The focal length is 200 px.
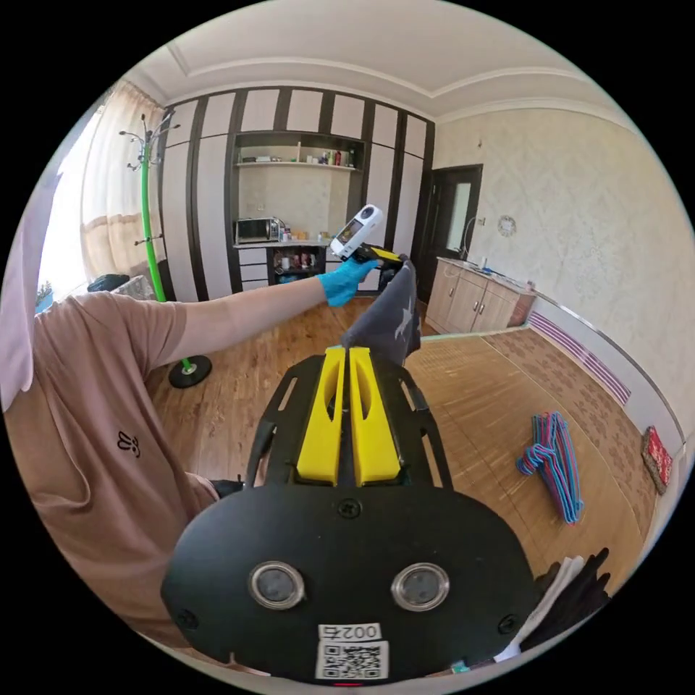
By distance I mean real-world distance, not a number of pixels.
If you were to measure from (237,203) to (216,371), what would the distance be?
233.7 cm

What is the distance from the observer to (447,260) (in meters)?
2.00

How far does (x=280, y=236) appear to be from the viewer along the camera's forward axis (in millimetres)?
2442

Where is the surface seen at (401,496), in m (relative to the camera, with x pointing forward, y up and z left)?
(0.046, -0.040, -0.014)

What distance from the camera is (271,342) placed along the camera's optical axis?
6.337 feet

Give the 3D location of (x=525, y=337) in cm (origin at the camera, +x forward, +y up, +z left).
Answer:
(134.6, 12.7, -150.0)

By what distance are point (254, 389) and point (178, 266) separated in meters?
2.17

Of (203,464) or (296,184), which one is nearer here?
(203,464)

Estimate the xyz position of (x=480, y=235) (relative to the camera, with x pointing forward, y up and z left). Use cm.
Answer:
(191.9, 140.0, -158.3)

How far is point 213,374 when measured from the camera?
1463 millimetres

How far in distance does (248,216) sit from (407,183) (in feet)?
7.82

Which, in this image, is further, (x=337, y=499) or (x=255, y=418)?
(x=255, y=418)

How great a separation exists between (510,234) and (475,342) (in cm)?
154.9

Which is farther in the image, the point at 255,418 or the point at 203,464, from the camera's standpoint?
the point at 255,418

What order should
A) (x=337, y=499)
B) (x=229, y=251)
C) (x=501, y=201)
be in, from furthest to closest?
(x=229, y=251)
(x=501, y=201)
(x=337, y=499)

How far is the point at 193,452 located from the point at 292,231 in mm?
3005

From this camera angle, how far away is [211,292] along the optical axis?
2.37 meters

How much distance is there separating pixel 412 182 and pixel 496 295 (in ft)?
7.26

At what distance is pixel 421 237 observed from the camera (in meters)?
2.83

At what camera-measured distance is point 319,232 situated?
283.4 centimetres

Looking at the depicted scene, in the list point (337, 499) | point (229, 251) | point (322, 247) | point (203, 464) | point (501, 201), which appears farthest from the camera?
point (322, 247)

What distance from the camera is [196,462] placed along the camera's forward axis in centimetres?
85.2

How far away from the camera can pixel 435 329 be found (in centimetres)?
245.3
